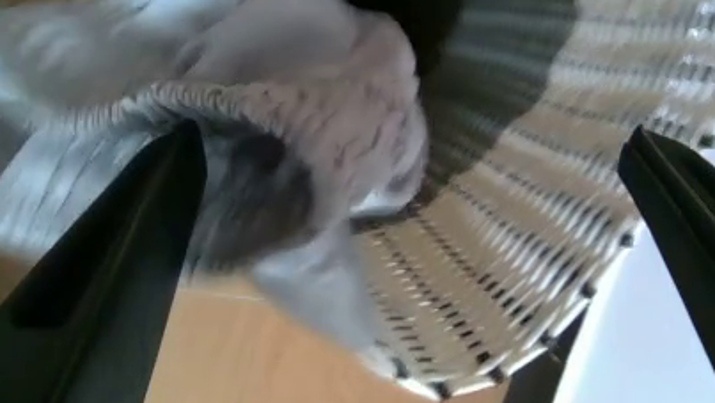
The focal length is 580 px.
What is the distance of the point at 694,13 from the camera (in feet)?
1.185

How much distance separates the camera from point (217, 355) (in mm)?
670

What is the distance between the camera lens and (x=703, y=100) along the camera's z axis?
35.0cm

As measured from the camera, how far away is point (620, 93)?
15.71 inches
